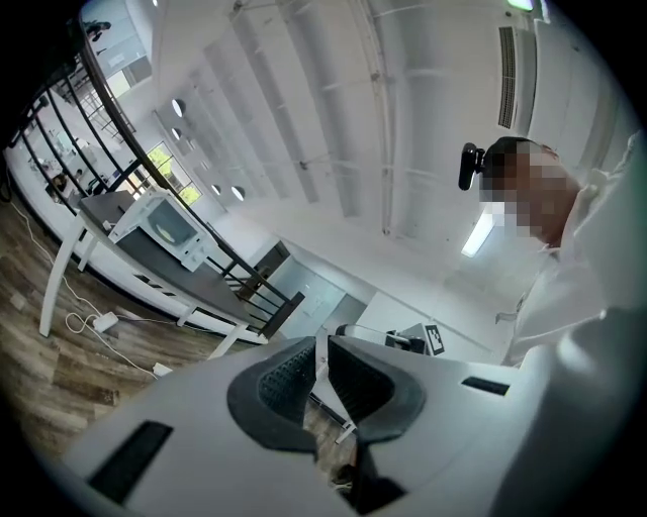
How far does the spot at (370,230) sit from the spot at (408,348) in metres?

3.60

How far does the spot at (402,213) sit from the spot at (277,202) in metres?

4.40

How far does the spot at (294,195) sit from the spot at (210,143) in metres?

4.51

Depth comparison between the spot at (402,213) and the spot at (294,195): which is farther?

spot at (294,195)

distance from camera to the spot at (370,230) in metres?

3.55

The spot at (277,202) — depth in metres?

5.39

